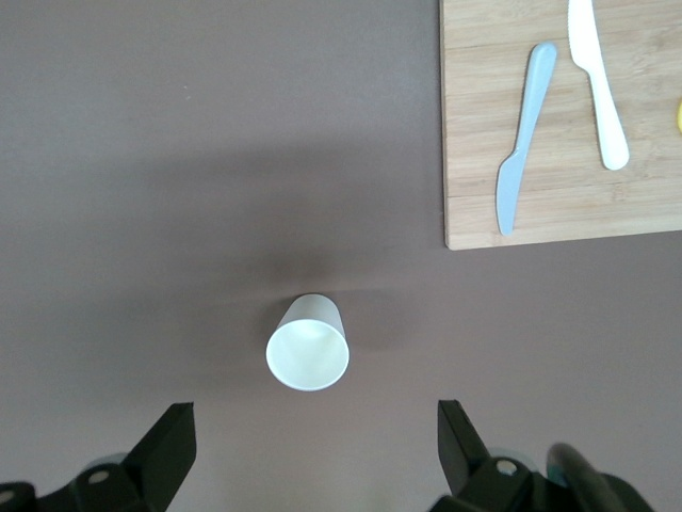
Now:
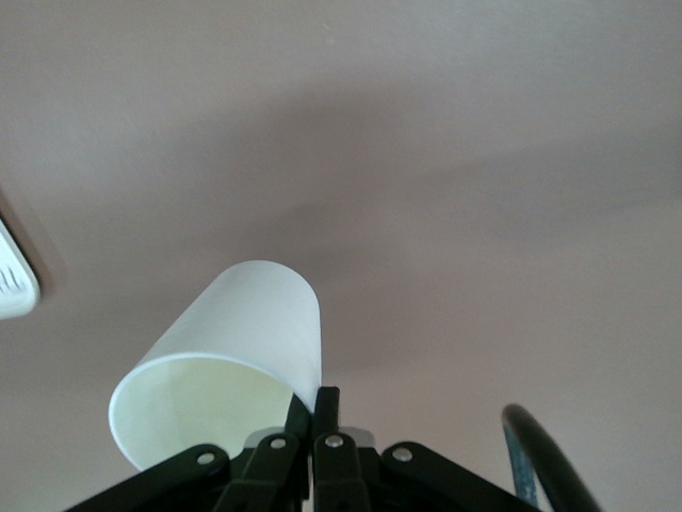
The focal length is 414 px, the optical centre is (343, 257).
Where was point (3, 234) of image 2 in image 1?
out of view
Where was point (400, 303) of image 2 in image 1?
[227, 305]
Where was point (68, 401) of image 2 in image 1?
out of view
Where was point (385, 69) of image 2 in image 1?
[224, 125]
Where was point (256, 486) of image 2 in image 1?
on the gripper
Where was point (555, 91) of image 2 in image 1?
[342, 161]
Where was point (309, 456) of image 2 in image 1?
on the gripper
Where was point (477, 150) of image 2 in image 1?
[289, 194]
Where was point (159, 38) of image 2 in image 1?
[52, 68]
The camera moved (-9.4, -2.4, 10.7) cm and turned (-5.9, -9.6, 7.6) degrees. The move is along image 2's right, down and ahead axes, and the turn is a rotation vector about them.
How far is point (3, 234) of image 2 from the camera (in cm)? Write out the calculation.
Match in image 1: out of view, so can't triangulate
Depth ~ 36.8 cm
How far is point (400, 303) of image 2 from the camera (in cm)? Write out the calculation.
Match in image 1: (227, 305)
Lens distortion: small
Corrected for the turn = (227, 305) rotated by (5.9, 9.6, -7.6) degrees = (304, 271)
Disparity in x = 304 - 400 = -96 px
Pixels from centre = 304 - 343 = -39 px
Depth = (focal length * move right - pixels from centre * move ahead) / disparity = (414 * (-9.4) - (-39) * 10.7) / (-96) = (-3891.6 - (-417.3)) / (-96) = -3474.3 / (-96) = 36.2 cm
